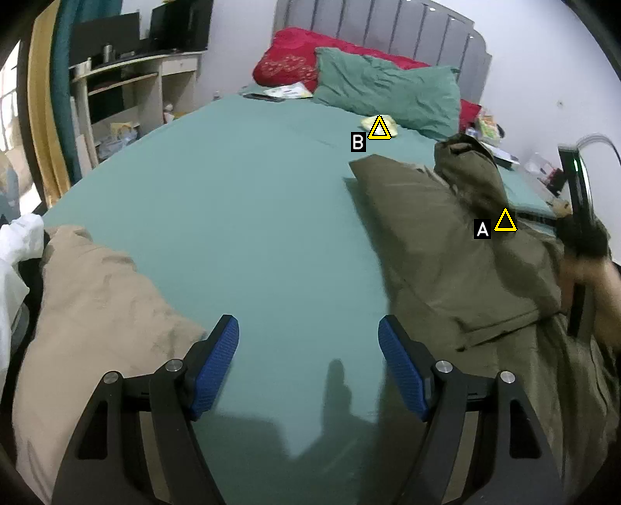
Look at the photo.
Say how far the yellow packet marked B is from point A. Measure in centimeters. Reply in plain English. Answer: Straight-line distance, the yellow packet marked B to point A: 48.2 centimeters.
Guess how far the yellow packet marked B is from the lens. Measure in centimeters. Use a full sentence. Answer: The z-distance from the camera to the yellow packet marked B is 58.7 centimeters.
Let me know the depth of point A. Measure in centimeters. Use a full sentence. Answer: Relative to the camera, point A sits at a depth of 22.8 centimeters.
